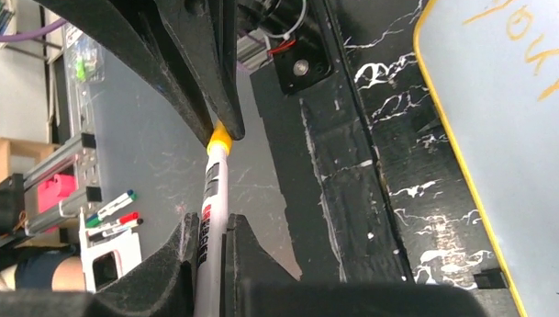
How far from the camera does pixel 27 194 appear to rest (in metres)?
0.862

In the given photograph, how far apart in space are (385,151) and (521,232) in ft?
0.497

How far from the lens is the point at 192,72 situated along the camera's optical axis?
0.172m

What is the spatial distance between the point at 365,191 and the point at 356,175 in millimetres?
21

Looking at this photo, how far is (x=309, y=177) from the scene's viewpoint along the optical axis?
1.558ft

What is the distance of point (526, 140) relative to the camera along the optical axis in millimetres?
285

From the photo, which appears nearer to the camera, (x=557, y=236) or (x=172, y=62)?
(x=172, y=62)

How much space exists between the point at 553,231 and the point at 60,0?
312 mm

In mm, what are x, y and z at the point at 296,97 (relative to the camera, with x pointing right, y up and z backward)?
(20, 74, -500)

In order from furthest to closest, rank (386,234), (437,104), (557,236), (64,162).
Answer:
(64,162) > (386,234) > (437,104) > (557,236)

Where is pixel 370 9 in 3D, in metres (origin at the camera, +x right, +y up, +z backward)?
(0.099, 0.164, -0.460)

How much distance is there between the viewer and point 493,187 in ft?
1.090

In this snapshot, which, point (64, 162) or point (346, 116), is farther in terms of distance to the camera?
point (64, 162)

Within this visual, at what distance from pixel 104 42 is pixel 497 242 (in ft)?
1.093

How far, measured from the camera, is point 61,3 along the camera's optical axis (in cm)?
12.8

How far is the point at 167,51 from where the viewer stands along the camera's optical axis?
0.559 ft

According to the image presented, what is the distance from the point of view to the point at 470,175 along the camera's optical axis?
36.1 cm

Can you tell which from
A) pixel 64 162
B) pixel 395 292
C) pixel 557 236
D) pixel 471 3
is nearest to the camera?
pixel 395 292

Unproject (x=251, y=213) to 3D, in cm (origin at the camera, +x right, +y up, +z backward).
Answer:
(-3.8, -7.2, -51.6)

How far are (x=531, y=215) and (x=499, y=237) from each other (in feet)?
0.155

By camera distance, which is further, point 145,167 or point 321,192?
point 145,167

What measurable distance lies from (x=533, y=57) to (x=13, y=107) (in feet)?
8.320

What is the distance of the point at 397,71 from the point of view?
433mm
